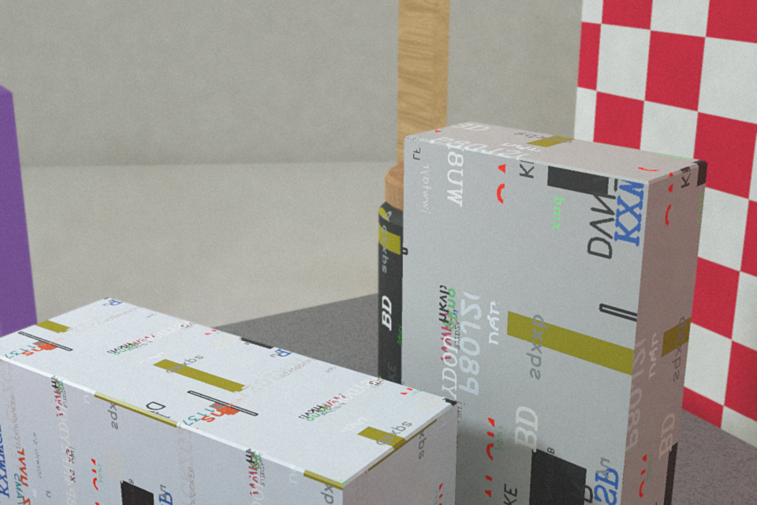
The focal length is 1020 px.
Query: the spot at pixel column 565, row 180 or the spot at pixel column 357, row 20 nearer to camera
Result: The spot at pixel column 565, row 180
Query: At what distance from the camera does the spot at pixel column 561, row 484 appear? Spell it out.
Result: Thirty-four centimetres
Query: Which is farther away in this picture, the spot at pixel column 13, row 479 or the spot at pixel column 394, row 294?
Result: The spot at pixel column 394, row 294
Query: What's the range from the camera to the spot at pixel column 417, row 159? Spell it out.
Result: Thirty-five centimetres
